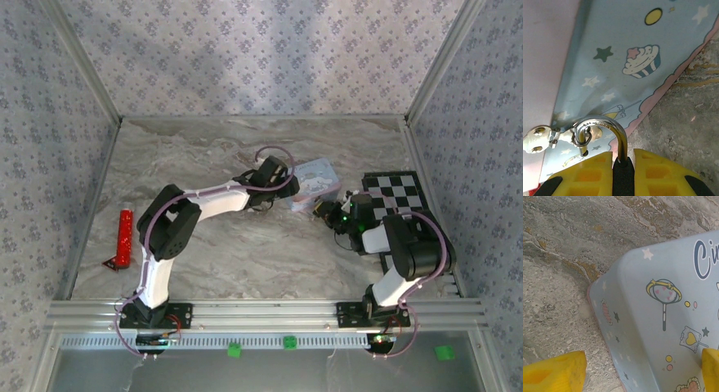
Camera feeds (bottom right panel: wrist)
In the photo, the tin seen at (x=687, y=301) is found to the right of the gripper.
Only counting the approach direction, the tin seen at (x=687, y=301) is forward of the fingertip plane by 1 cm.
